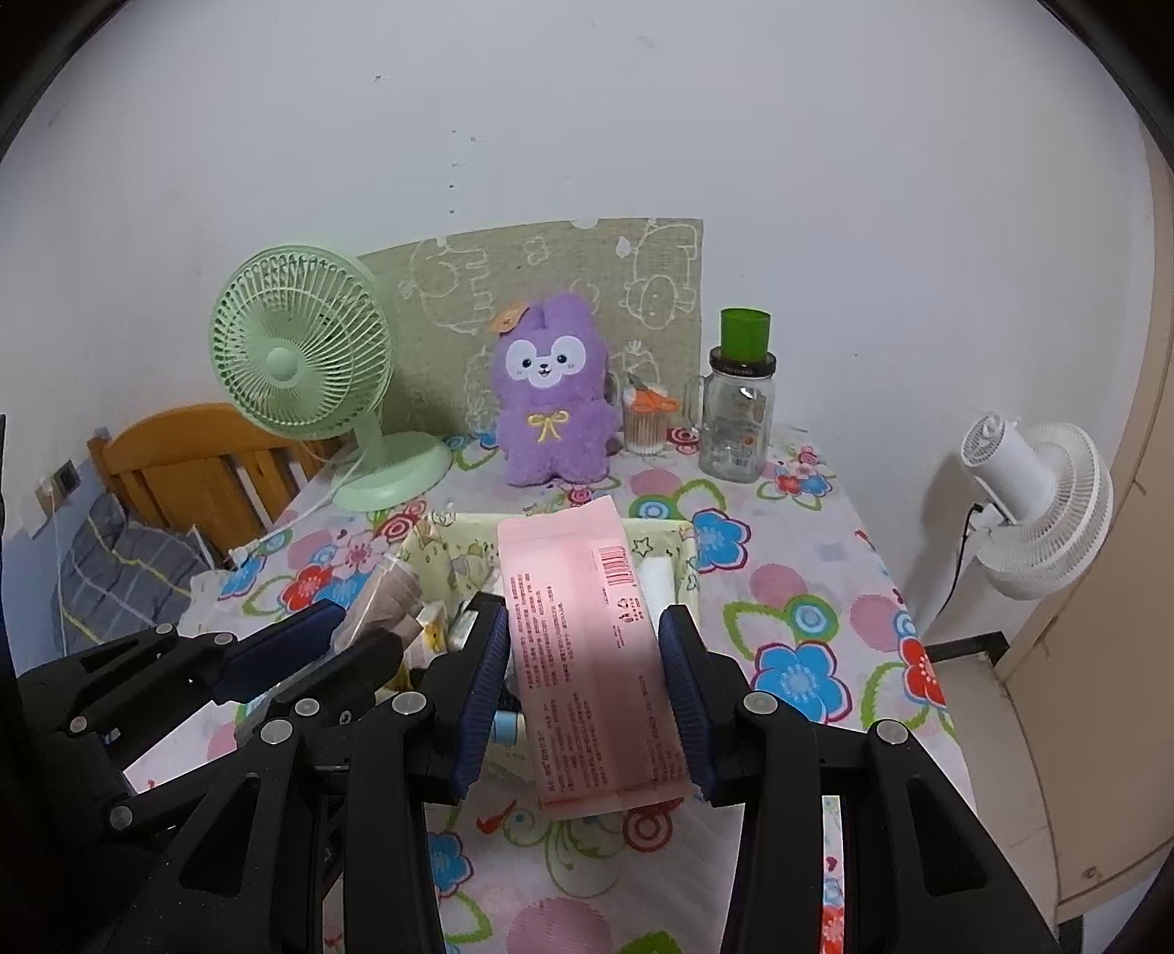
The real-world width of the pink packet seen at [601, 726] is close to 3.7 cm.
